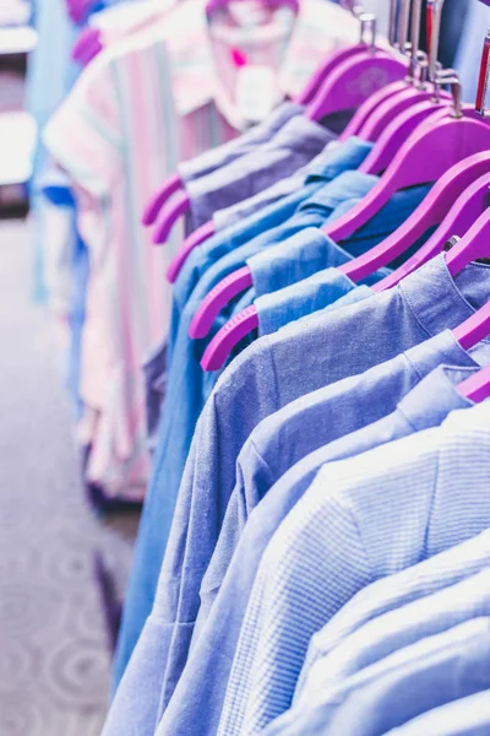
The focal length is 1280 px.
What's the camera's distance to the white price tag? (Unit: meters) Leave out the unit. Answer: 1.674
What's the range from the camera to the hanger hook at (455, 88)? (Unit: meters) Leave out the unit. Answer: 1.186
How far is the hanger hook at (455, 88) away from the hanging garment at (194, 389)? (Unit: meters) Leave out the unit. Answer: 0.376
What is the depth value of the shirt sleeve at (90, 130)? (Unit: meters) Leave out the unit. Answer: 1.745
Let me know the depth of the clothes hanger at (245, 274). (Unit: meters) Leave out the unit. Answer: 1.162
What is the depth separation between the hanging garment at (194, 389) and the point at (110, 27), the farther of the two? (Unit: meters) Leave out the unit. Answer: 0.587
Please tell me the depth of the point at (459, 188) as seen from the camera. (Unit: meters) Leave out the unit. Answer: 1.148
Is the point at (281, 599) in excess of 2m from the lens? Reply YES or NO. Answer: NO
